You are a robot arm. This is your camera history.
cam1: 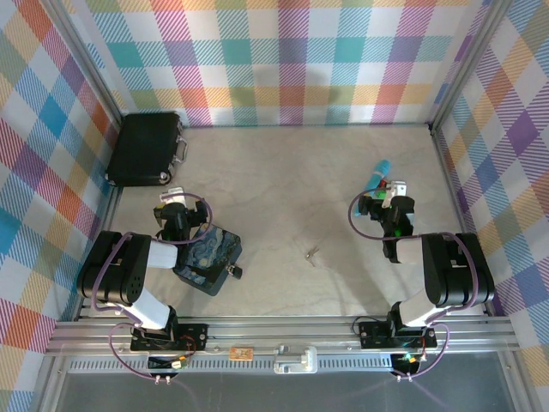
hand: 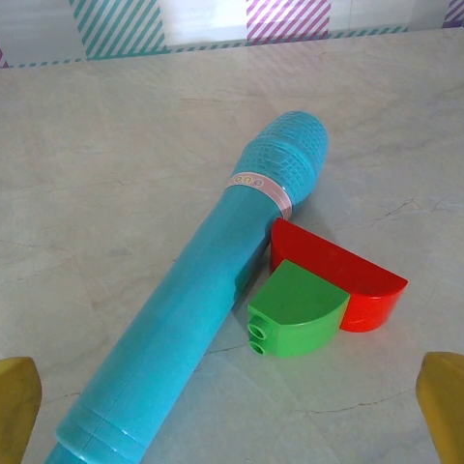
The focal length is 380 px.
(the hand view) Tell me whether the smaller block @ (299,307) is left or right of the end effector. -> right
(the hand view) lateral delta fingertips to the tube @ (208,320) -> left by 0.7 cm
